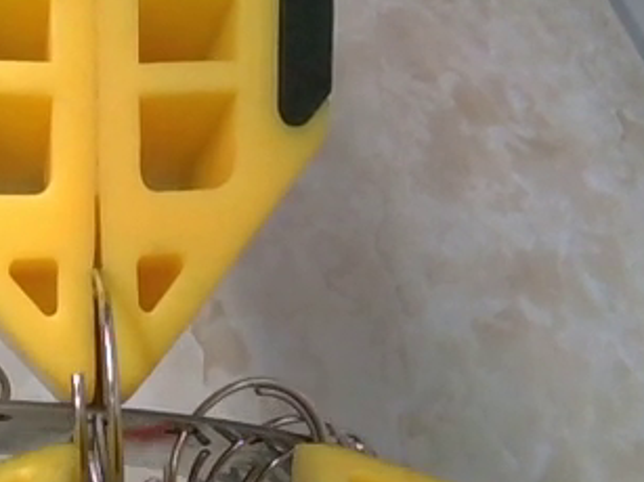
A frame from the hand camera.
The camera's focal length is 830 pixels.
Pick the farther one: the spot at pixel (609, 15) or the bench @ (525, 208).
The spot at pixel (609, 15), I'd say.

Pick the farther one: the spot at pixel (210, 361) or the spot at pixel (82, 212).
The spot at pixel (210, 361), I'd say.

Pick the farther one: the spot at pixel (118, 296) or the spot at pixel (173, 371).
The spot at pixel (173, 371), I'd say.

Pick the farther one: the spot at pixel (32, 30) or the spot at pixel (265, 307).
The spot at pixel (265, 307), I'd say.

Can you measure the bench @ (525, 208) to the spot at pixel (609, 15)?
It comes to 26.8 centimeters.

